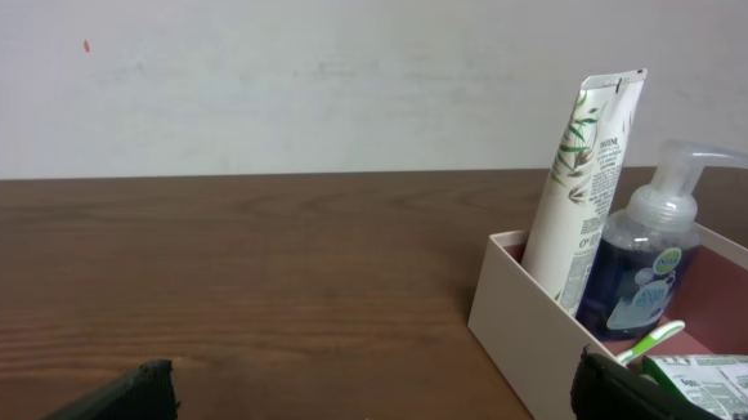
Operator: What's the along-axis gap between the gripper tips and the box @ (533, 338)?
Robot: 14.2 centimeters
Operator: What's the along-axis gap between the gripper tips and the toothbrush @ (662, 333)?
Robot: 20.8 centimeters
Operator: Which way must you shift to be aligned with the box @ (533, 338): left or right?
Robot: right
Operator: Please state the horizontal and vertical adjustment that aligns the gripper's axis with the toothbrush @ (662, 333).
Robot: right 25.2 centimeters and down 16.2 centimeters
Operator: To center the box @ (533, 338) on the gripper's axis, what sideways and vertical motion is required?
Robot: right 10.9 centimeters and down 11.0 centimeters
